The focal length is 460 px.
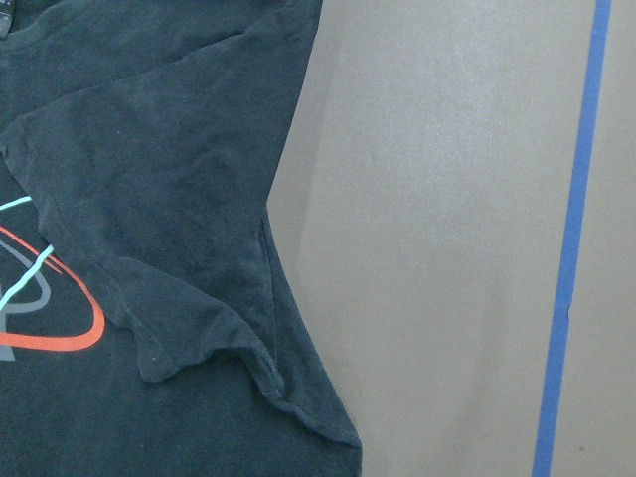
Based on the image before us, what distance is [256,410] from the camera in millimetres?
266

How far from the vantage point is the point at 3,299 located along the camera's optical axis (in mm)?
280

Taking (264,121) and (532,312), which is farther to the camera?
(264,121)

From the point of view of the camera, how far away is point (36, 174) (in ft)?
0.962

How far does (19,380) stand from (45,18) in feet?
0.774

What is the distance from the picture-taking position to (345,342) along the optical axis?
0.902 ft

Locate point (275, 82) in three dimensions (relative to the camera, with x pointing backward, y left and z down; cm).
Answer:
(-29.8, 2.8, -10.0)

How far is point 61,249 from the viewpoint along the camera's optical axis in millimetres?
284

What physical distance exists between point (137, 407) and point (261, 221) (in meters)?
0.131

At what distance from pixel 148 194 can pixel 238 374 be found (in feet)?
0.410

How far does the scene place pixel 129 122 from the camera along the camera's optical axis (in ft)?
0.977

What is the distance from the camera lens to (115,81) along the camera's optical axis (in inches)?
11.88

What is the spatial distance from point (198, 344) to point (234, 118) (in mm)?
142

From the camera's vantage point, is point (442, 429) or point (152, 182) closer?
point (442, 429)

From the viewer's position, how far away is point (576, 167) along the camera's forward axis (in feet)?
0.943

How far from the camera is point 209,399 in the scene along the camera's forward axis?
10.50 inches

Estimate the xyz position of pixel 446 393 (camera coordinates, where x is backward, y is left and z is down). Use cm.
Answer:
(-26.8, -7.4, 9.1)

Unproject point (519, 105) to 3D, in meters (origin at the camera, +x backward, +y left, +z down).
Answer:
(-0.295, -0.128, -0.084)

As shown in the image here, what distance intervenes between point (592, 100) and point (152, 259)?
0.970 feet

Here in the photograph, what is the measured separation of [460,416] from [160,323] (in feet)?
0.604

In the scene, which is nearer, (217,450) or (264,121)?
(217,450)
